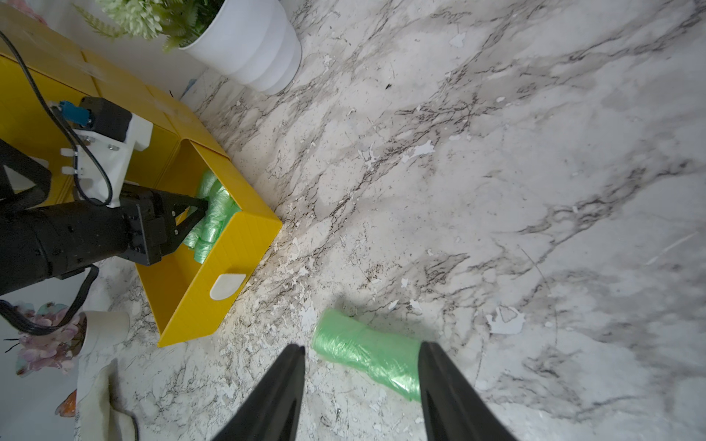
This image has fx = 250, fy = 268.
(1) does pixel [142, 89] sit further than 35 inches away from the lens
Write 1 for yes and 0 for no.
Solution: 0
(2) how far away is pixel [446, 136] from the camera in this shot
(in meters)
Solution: Roughly 0.235 meters from the viewpoint.
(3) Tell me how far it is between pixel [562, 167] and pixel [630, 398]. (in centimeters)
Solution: About 14.5 centimeters.
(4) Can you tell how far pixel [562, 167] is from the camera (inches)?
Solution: Depth: 7.4 inches.
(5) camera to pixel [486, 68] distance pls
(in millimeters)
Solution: 228 millimeters or so.
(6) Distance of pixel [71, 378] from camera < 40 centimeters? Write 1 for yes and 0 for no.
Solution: 0
